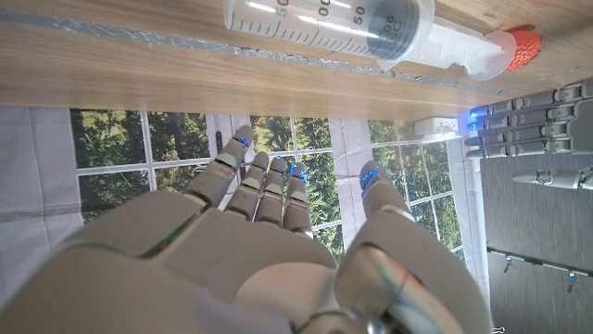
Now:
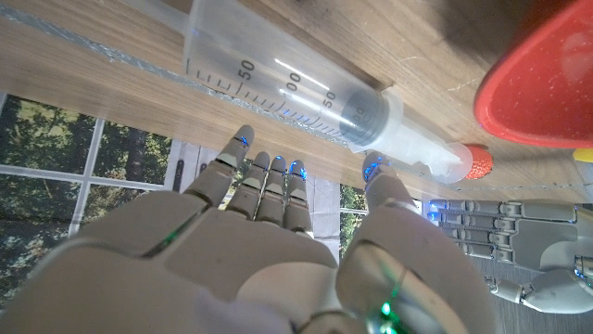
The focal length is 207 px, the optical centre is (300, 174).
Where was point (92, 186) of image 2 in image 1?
[156, 170]
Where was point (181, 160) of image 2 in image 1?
[217, 131]
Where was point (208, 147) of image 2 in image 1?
[237, 114]
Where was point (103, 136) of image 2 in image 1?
[150, 126]
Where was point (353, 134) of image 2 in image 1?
[384, 49]
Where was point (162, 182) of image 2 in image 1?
[208, 155]
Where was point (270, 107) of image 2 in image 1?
[304, 41]
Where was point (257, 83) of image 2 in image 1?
[292, 18]
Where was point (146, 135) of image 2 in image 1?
[183, 116]
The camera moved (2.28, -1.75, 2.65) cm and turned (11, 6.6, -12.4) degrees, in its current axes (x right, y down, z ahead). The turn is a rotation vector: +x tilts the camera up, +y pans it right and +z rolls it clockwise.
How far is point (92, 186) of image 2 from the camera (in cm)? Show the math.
Same point in image 1: (156, 170)
Lens distortion: small
Corrected for the turn = (156, 170) rotated by (-11, -6.6, 12.4) degrees = (118, 175)
Parallax in x = 118 − 92 = 26 px
Pixels from centre = 118 − 300 = -182 px
Depth = (focal length × move right − pixels from centre × move ahead) ÷ parallax = (207 × 2.28 − (-182) × 2.65) ÷ 26 = (471.96 − (-482.3)) ÷ 26 = 954.26 ÷ 26 = 36.7 cm
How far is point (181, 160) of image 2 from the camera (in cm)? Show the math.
Same point in image 1: (217, 131)
Lens distortion: small
Corrected for the turn = (217, 131) rotated by (-11, -6.6, 12.4) degrees = (198, 150)
Parallax in x = 198 − 181 = 17 px
Pixels from centre = 198 − 300 = -102 px
Depth = (focal length × move right − pixels from centre × move ahead) ÷ parallax = (207 × 2.28 − (-102) × 2.65) ÷ 17 = (471.96 − (-270.3)) ÷ 17 = 742.26 ÷ 17 = 43.7 cm
